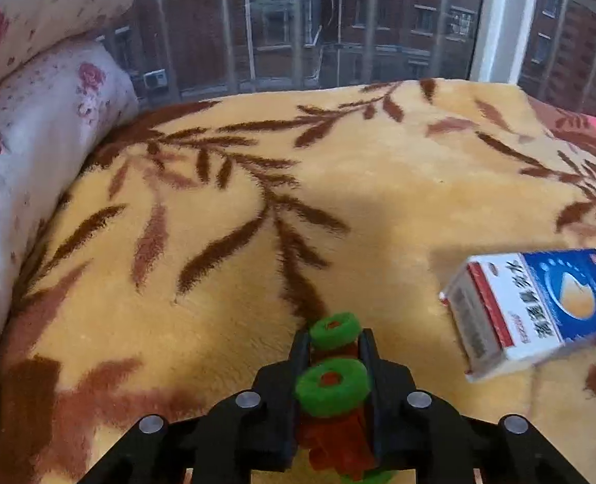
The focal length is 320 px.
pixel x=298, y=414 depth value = 7.7 cm.
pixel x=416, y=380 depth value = 11.7 cm.
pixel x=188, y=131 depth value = 26.8 cm.
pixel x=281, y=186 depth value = 21.1 cm.
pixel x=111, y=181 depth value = 21.5 cm.
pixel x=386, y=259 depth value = 16.6 cm.
